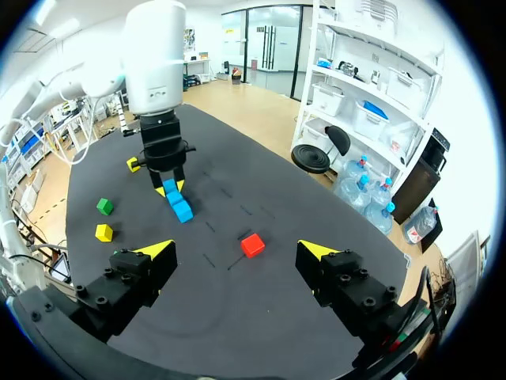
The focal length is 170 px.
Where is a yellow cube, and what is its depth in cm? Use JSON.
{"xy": [104, 231], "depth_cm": 26.1}
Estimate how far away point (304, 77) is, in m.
2.56
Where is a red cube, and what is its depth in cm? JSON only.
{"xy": [251, 245], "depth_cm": 27.7}
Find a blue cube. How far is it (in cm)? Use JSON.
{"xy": [182, 209], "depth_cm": 32.3}
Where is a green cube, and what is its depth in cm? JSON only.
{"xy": [104, 205], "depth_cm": 31.0}
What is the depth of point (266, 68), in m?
2.96
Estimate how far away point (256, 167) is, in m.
0.46
